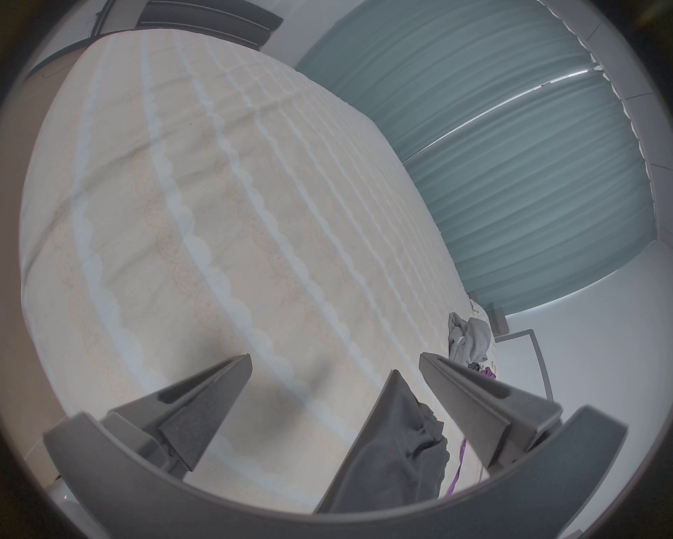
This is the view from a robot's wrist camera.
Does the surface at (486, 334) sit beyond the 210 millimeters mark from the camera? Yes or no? yes
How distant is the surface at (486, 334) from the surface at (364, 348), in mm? 531 millimeters
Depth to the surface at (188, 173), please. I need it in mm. 123 millimeters
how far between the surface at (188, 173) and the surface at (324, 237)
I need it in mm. 163 millimeters
